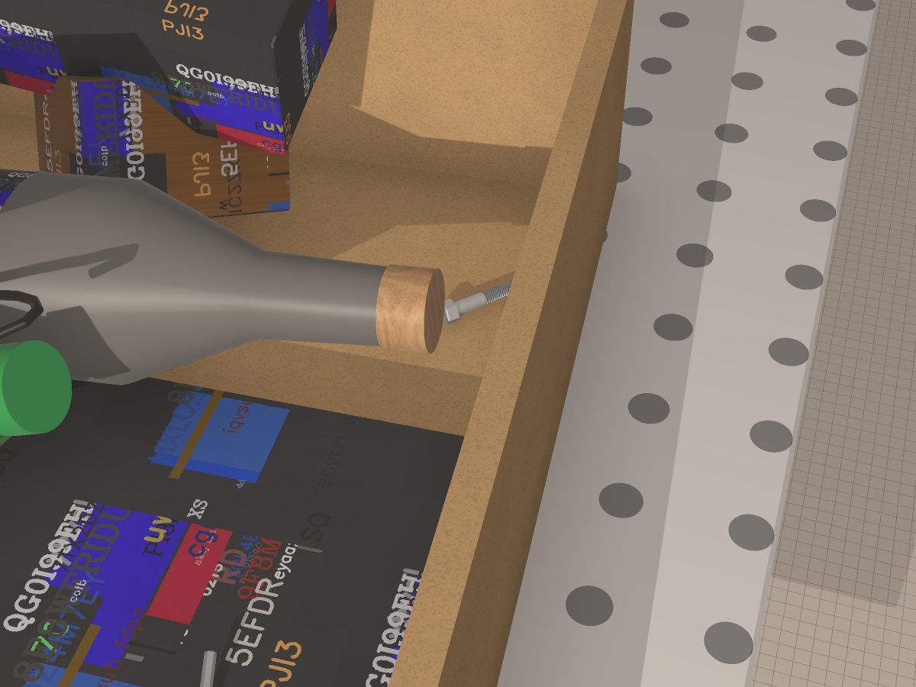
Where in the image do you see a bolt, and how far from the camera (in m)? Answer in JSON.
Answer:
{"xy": [473, 302], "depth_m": 0.551}

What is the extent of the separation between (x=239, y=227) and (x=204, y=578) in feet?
0.694

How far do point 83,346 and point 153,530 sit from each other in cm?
6.8

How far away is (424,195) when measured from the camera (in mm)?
614

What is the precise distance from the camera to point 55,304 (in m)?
0.441

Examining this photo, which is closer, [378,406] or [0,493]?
[0,493]

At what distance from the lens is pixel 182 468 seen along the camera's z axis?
468 mm

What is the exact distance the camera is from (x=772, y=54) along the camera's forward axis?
70.2 cm

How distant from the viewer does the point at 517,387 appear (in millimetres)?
364

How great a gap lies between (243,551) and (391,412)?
0.098 m

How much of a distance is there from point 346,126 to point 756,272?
20.5 centimetres

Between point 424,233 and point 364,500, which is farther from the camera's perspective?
point 424,233

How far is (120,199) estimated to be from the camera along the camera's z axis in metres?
0.451

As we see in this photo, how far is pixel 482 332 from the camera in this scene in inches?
21.54

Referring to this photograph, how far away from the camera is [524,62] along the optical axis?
57.2 cm

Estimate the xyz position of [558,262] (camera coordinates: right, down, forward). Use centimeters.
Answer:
(3.2, -2.6, 41.3)

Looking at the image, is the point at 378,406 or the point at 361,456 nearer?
the point at 361,456

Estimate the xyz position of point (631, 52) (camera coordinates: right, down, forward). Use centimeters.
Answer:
(9.5, -15.9, 70.5)
